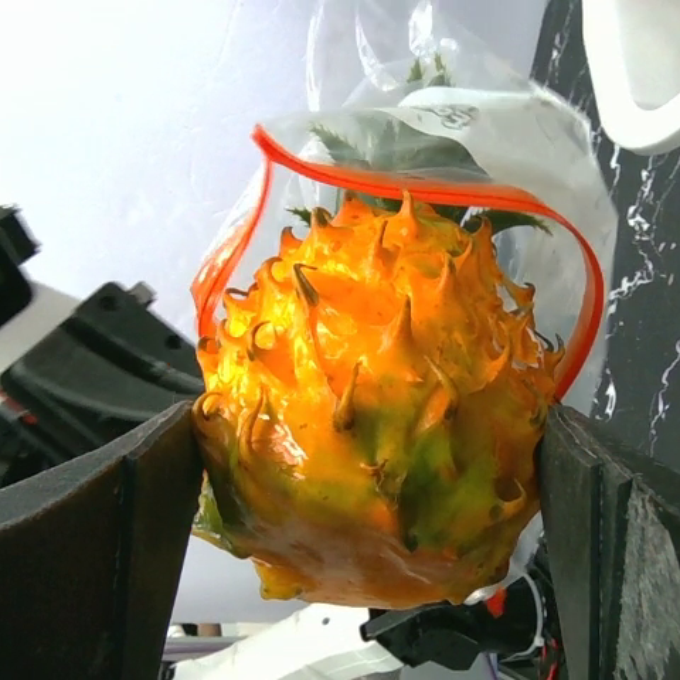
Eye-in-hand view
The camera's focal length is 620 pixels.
Input: Width across the spiky orange pineapple, please. (in m)
Output: About 0.075 m
Input: Now determine: the bag or the spiky orange pineapple, which is farther from the camera?
Output: The bag
